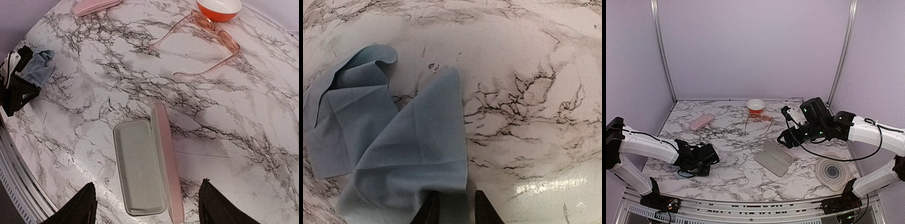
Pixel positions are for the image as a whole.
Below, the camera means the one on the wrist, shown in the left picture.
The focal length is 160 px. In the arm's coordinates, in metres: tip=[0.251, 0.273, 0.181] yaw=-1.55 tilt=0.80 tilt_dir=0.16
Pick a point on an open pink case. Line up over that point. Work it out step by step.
Open pink case: pixel (142, 170)
Where the gripper would land: (161, 176)
Gap right in the picture ≈ -0.031 m
Gap up in the picture ≈ 0.011 m
Picture right, in the arm's axes = (cos(yaw), sin(yaw)) = (cos(-1.55), sin(-1.55)) = (0.021, -1.000)
Picture up, in the arm's axes = (-sin(yaw), cos(yaw)) = (1.000, 0.021)
Move = gap right × picture right + gap up × picture up = -0.031 × (0.021, -1.000) + 0.011 × (1.000, 0.021) = (0.010, 0.031) m
New position = tip + move = (0.251, 0.273) + (0.010, 0.031) = (0.261, 0.304) m
Distance to move = √(0.010² + 0.031²) = 0.033 m
Lined up before the move (within 0.02 m)? 0.033 ≥ 0.02, so no
